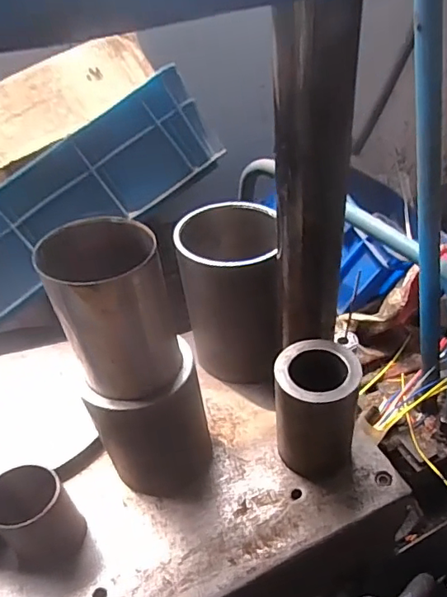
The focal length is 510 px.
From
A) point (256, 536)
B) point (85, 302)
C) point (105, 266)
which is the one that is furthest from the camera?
point (256, 536)

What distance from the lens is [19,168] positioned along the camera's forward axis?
0.733m

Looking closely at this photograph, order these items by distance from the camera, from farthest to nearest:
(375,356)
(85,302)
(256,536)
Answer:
(375,356)
(256,536)
(85,302)

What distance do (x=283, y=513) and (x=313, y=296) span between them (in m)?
0.237

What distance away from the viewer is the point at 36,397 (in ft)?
2.345

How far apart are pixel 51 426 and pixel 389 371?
511mm

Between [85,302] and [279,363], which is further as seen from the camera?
[279,363]

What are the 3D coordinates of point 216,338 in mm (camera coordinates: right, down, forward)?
(-6, 55, 650)

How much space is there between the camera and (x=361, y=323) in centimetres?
81.6

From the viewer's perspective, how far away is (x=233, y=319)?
0.626 meters

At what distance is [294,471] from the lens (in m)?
0.558

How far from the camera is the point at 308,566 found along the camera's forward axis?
0.753 metres

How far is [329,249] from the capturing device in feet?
1.675

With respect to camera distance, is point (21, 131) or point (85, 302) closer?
point (85, 302)

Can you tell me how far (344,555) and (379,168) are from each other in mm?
895

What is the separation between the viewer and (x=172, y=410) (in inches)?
21.24

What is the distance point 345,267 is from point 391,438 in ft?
1.054

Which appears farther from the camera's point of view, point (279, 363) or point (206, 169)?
point (206, 169)

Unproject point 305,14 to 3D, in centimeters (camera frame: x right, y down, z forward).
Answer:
(6.0, -18.2, 38.9)

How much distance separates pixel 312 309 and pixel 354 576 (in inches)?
19.00

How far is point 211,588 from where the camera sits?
1.515 feet

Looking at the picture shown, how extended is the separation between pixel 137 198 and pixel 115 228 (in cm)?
29.4

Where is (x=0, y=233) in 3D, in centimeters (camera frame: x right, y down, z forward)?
(-26.9, -6.7, 71.9)
